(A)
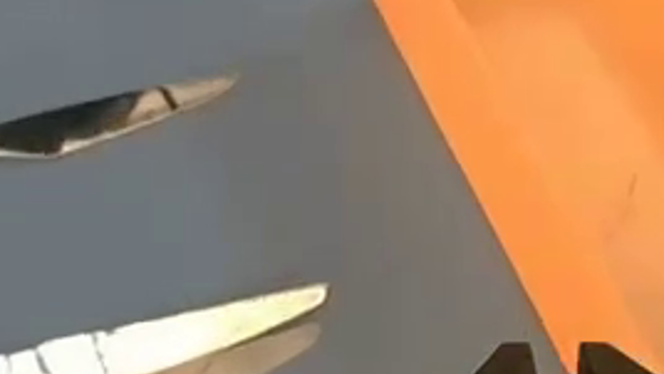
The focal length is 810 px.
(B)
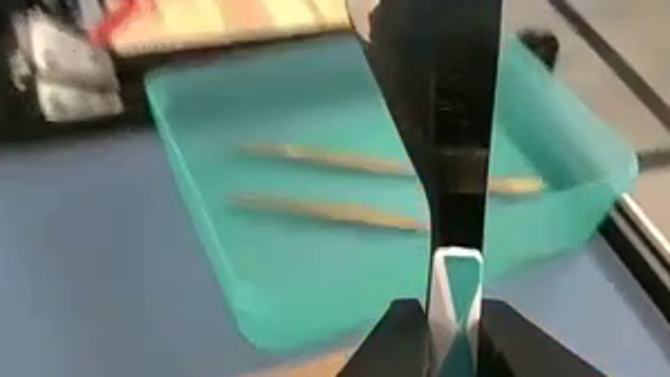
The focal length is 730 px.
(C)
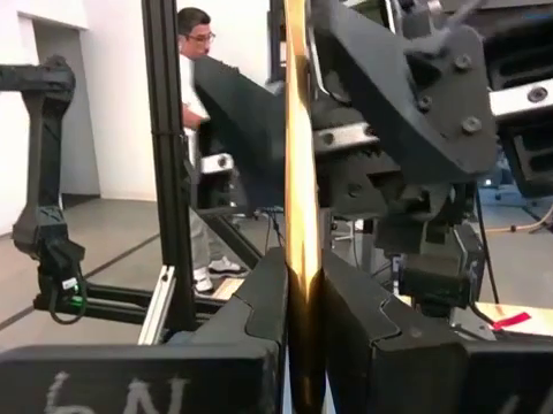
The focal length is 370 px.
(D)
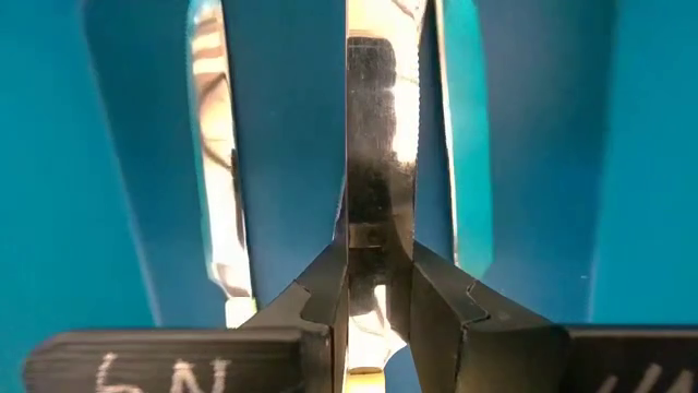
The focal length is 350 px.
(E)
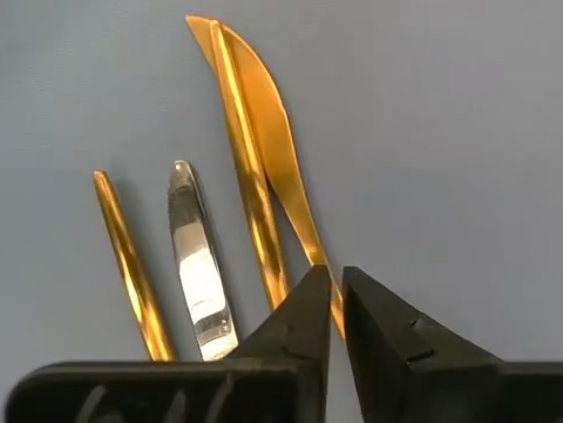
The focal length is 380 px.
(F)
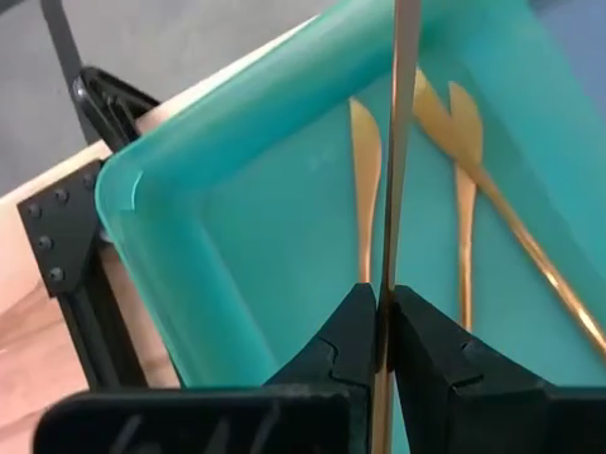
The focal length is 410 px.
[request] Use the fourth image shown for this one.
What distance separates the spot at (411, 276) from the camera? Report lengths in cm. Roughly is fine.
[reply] 9
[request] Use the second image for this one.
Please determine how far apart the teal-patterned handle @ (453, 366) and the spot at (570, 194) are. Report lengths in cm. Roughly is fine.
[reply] 34
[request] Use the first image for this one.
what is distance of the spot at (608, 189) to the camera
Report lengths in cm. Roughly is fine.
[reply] 33
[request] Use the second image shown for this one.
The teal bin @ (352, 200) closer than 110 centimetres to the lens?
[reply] yes
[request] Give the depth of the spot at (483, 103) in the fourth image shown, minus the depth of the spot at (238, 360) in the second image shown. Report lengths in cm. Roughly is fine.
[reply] -28
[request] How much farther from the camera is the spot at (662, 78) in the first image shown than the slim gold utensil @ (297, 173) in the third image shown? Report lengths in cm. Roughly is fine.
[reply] 27
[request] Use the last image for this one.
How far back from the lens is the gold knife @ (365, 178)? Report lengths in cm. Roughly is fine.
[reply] 22
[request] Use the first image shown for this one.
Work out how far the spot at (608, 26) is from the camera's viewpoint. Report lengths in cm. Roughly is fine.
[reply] 39
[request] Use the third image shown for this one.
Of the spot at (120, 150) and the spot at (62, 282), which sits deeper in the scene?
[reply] spot at (120, 150)
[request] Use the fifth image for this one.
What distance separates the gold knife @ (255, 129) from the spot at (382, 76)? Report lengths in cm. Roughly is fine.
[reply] 4
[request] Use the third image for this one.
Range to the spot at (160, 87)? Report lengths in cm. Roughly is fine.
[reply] 48
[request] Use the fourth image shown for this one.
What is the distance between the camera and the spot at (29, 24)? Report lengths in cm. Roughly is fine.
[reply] 12
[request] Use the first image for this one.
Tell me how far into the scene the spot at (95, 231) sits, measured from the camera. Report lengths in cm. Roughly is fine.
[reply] 31
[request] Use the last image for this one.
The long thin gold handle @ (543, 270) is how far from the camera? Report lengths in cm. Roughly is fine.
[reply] 19
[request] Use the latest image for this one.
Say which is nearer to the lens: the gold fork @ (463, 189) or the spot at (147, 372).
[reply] gold fork @ (463, 189)
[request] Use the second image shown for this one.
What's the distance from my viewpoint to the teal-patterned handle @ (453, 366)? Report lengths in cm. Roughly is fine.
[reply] 10
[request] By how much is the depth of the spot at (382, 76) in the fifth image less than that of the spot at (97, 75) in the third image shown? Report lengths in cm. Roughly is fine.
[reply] 397
